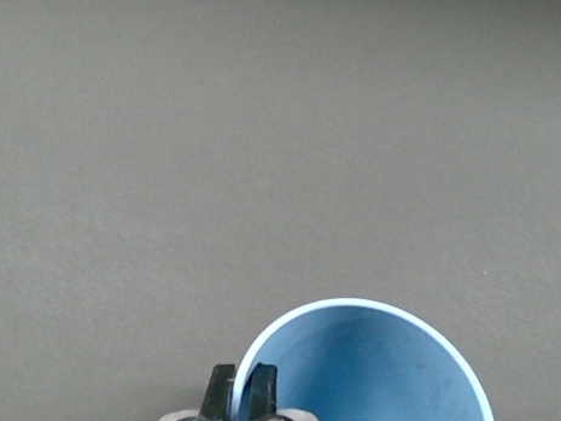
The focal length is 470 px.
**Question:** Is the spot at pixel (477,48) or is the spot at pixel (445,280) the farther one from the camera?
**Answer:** The spot at pixel (477,48).

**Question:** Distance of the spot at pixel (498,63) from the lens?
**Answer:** About 334 mm.

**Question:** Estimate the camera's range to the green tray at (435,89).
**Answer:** I can't find the green tray in this picture.

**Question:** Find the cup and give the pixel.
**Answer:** (381,391)

